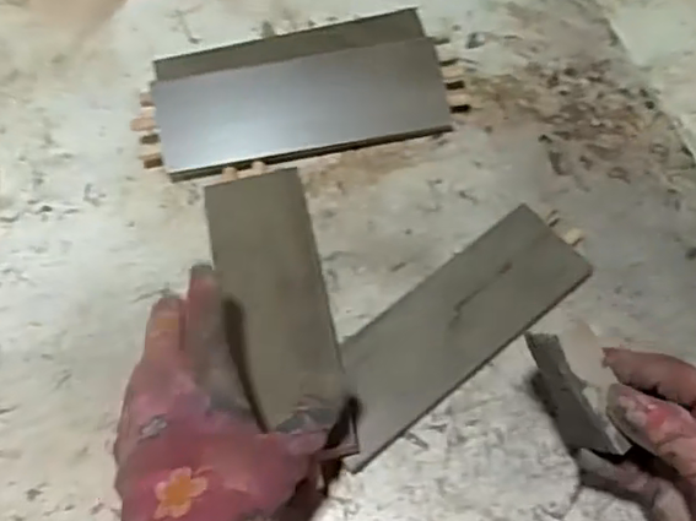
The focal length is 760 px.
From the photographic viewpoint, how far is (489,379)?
0.471 m

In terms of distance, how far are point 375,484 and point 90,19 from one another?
0.428 metres

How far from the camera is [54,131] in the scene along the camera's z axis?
0.577 meters

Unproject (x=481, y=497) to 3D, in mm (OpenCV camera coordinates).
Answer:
(80, 141, 438)

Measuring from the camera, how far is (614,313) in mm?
490

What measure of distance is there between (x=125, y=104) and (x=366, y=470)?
1.075 ft

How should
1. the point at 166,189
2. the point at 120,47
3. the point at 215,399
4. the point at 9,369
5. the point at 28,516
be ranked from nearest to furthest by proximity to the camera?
the point at 215,399 < the point at 28,516 < the point at 9,369 < the point at 166,189 < the point at 120,47

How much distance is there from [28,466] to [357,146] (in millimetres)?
303

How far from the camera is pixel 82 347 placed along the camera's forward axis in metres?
0.498

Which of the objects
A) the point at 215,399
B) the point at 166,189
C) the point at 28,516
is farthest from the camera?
the point at 166,189

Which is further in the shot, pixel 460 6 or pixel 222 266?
pixel 460 6

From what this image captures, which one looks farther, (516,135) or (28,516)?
(516,135)

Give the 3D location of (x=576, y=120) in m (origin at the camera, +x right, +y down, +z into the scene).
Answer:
(0.172, -0.104, 0.563)

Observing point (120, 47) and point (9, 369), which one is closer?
point (9, 369)

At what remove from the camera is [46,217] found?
1.779 ft

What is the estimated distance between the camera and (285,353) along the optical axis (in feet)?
1.473

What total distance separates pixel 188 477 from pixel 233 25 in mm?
392

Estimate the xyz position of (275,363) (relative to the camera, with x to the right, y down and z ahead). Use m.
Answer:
(-0.042, 0.061, 0.446)

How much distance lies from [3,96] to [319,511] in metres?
0.393

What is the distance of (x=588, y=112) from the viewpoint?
1.856ft

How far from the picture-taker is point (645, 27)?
62.9cm

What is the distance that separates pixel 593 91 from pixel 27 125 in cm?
42.3

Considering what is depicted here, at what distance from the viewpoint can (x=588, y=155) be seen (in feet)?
1.800
